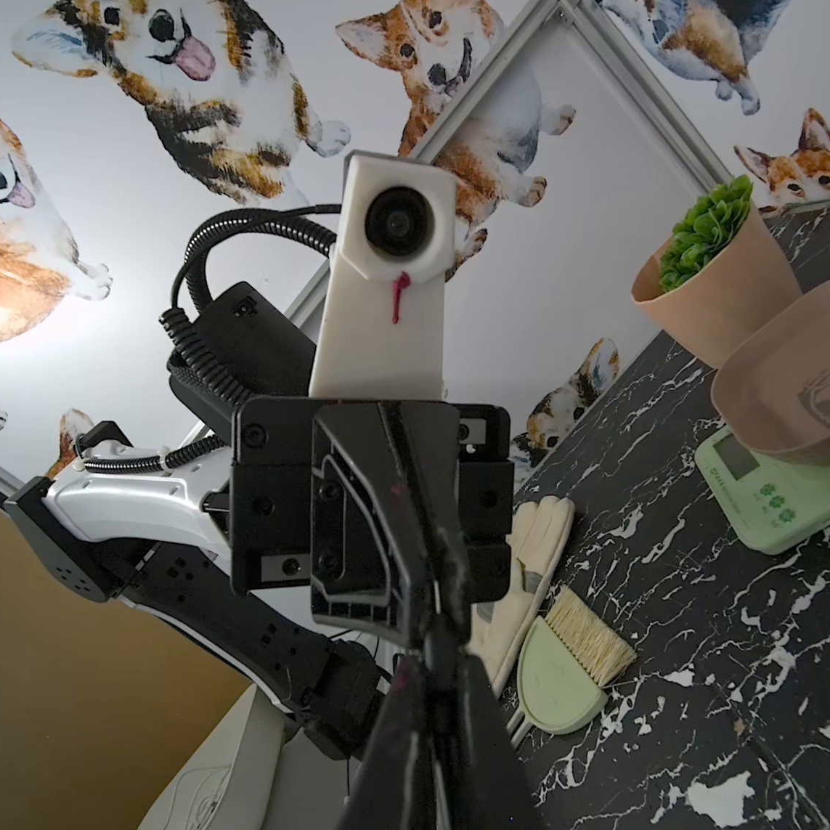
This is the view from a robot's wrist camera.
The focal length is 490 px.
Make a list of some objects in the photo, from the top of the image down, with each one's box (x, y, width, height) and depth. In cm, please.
1. potted green plant: [632, 175, 170, 194]; 43.6 cm
2. green brush: [508, 586, 128, 160]; 44.2 cm

